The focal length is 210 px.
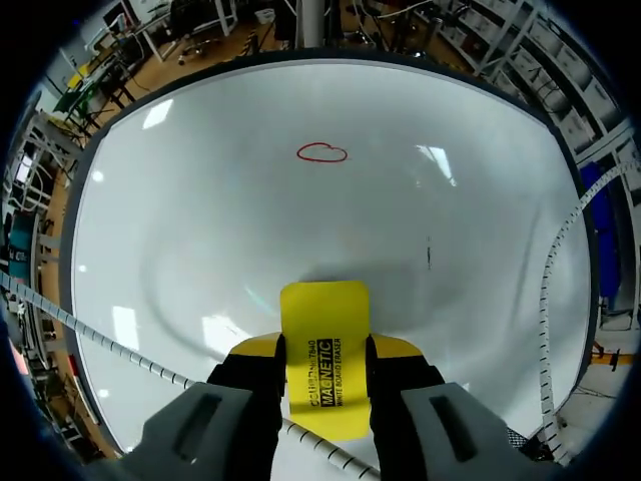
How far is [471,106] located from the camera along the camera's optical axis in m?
0.177

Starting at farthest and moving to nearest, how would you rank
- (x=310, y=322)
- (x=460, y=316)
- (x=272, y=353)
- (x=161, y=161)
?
(x=161, y=161) > (x=460, y=316) > (x=310, y=322) > (x=272, y=353)

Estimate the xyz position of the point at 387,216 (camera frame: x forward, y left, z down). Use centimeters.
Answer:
(14.7, -4.4, -2.0)

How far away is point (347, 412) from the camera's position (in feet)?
0.295

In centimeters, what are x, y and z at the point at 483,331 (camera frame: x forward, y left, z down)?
(13.1, -13.4, 7.3)

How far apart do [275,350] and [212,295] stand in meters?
0.079

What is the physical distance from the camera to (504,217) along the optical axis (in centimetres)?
15.0

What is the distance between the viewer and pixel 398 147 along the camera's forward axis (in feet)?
0.520

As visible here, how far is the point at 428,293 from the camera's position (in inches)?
5.41

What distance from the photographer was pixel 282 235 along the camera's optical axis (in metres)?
0.143

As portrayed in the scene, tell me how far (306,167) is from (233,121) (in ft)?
0.307

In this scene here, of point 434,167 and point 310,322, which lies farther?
point 434,167

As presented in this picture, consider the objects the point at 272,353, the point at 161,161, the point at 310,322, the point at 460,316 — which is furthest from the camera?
the point at 161,161

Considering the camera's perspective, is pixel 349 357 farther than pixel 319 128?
No

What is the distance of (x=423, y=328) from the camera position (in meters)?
0.133

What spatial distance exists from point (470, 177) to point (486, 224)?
0.151 feet

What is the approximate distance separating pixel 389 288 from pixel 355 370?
6.3cm

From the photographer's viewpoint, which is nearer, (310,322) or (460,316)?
(310,322)

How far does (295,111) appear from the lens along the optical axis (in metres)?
0.164

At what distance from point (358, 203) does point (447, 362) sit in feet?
0.469

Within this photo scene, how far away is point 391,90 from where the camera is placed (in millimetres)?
173

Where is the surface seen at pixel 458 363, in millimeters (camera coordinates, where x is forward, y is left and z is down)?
(127, -107, 96)

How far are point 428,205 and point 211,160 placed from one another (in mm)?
184
